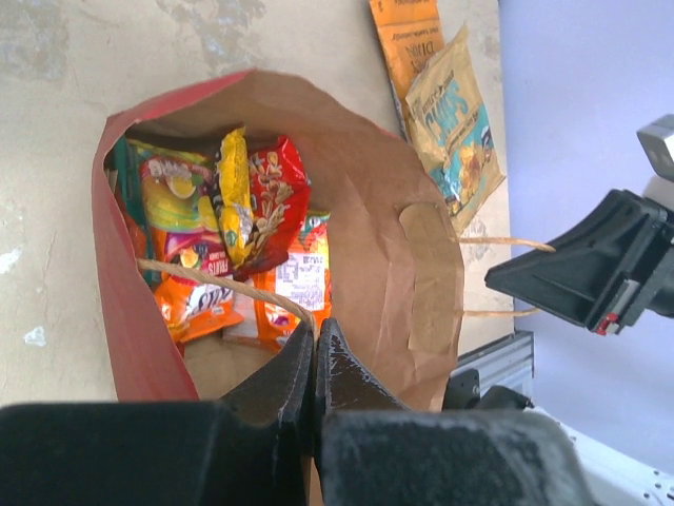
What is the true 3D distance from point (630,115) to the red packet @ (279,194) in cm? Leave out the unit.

63.5

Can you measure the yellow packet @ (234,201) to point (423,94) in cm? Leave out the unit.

34.9

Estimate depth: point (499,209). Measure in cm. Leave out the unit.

79.1

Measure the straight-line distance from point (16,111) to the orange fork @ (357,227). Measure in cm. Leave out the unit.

no orange fork visible

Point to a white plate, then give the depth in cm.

not in frame

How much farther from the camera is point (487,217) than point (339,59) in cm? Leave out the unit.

21.6

